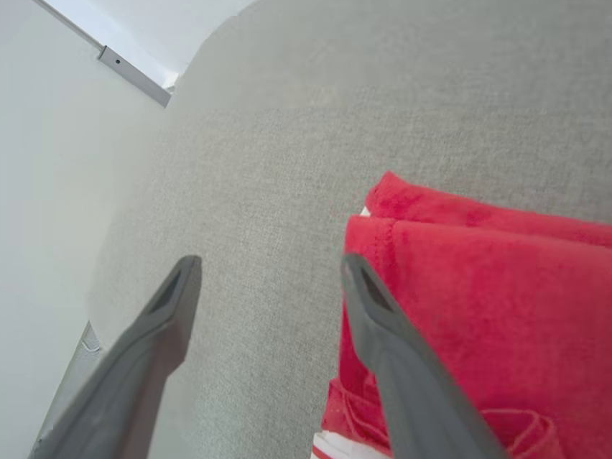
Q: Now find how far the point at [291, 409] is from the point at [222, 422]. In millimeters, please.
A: I get 65 millimeters.
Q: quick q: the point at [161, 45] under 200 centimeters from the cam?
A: yes
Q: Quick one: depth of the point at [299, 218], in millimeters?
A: About 250 millimeters from the camera.
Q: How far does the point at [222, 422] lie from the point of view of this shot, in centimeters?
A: I'd say 22.7 centimeters.
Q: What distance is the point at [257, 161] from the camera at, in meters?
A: About 0.323 meters from the camera.
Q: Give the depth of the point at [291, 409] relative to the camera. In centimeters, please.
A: Somewhere near 19.3 centimeters.
